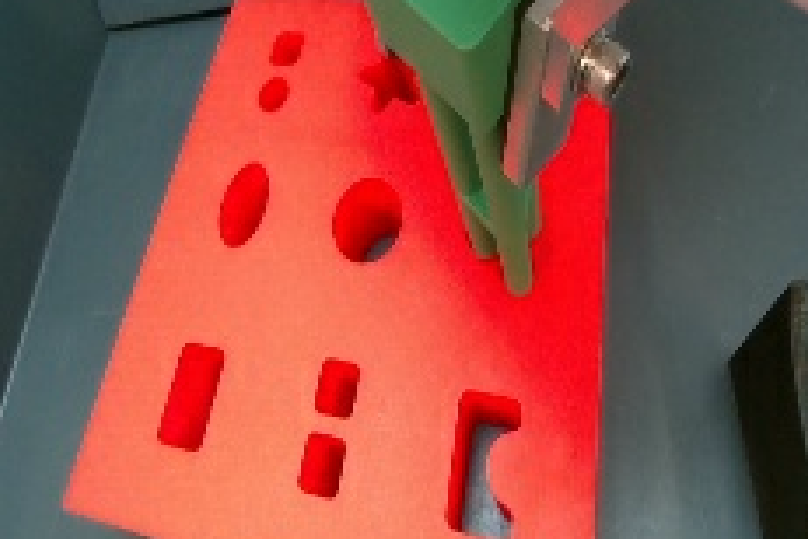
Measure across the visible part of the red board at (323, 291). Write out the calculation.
Physical size ≈ 22.8 cm
Opposite edges: (155, 236), (600, 382)
Size in pixels = √((600 - 155)² + (382 - 236)²) = 468 px
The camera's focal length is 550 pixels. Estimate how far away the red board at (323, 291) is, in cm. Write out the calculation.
Depth = focal length × physical size / size in pixels = 550 × 22.8 / 468 = 26.8 cm
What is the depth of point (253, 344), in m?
0.257
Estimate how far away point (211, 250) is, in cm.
28.0
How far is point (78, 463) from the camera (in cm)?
25.0
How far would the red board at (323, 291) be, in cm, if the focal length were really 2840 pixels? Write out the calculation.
Depth = focal length × physical size / size in pixels = 2840 × 22.8 / 468 = 138.4 cm
